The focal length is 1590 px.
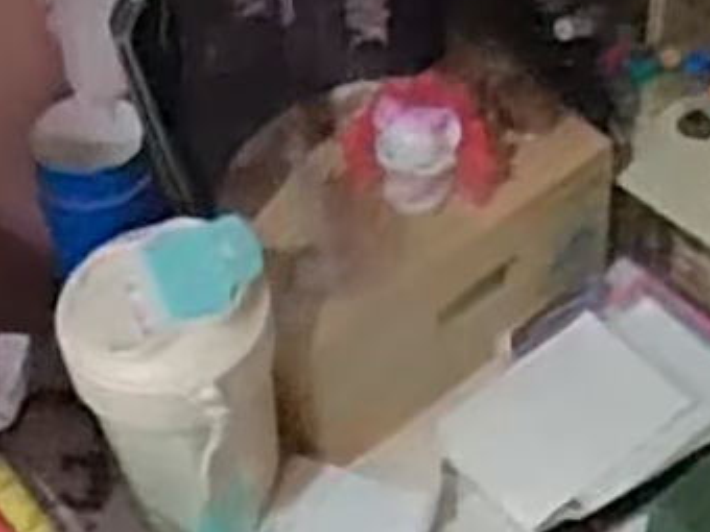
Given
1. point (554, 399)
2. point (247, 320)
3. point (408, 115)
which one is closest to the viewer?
point (247, 320)

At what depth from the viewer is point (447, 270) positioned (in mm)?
739

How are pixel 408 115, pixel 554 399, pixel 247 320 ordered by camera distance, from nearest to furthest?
pixel 247 320, pixel 408 115, pixel 554 399

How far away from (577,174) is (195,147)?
183mm

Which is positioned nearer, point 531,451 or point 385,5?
point 385,5

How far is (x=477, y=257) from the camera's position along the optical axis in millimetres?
745

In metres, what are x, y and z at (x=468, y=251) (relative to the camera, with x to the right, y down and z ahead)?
(0.053, -0.007, 0.742)

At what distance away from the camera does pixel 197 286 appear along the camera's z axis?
2.184 feet

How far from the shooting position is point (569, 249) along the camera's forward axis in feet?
2.55

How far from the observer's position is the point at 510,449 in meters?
0.89

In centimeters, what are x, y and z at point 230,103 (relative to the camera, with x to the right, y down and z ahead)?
(-6.0, -7.9, 76.6)

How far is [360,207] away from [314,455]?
0.394ft

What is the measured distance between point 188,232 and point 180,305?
0.04 m

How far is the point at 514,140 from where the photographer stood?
30.48 inches

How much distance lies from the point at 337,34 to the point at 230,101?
0.06 metres

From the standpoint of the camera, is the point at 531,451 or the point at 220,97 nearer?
the point at 220,97

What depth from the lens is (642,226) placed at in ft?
2.64

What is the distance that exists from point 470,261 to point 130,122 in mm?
170

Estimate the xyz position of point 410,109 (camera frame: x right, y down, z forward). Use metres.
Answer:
(0.025, -0.072, 0.731)

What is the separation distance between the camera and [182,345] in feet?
2.13

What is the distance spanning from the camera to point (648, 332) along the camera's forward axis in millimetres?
796

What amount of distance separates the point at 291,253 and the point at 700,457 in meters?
0.21
